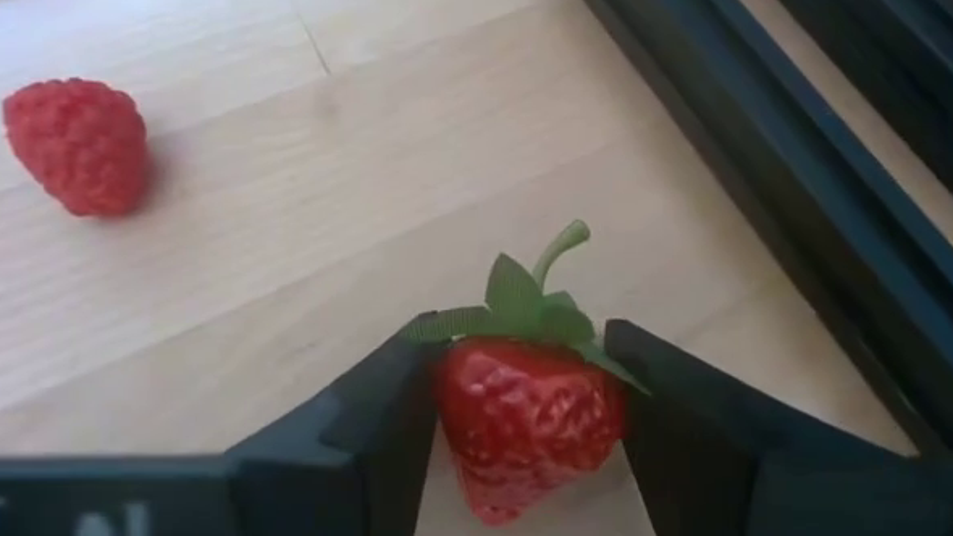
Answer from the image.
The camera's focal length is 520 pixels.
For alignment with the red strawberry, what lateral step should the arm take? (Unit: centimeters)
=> left: 0.3
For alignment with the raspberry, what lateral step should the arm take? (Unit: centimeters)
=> left: 9.2
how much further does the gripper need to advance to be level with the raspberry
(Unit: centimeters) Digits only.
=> 0.9
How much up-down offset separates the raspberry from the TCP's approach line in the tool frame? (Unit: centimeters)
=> up: 4.0
